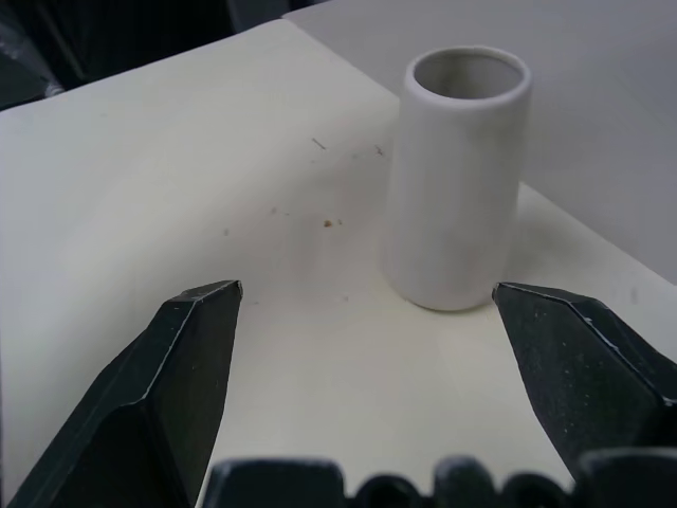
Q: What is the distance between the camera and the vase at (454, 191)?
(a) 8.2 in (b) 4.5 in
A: (a)
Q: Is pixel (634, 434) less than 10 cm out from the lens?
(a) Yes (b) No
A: (a)
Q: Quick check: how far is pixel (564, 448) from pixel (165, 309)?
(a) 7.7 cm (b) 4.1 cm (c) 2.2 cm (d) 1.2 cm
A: (a)
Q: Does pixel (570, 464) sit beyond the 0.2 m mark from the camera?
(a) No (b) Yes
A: (a)
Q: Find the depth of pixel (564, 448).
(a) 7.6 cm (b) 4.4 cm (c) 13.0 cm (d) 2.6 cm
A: (a)
